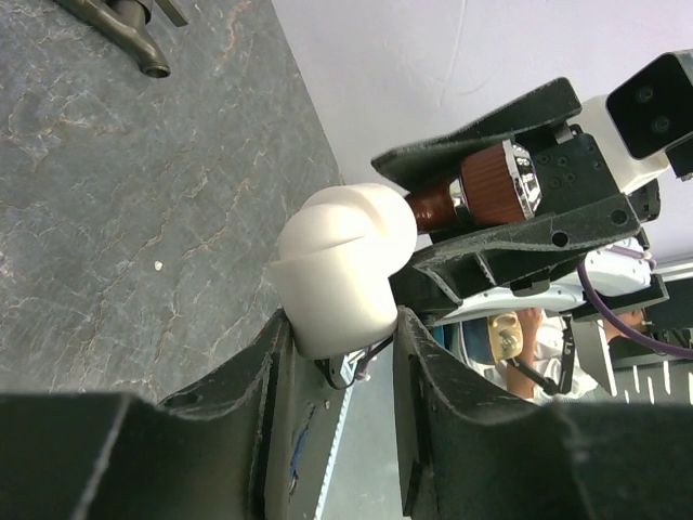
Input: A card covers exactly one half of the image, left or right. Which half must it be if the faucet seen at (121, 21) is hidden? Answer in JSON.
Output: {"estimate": "left"}
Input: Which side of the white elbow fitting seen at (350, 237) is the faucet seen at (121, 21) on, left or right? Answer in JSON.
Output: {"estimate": "left"}
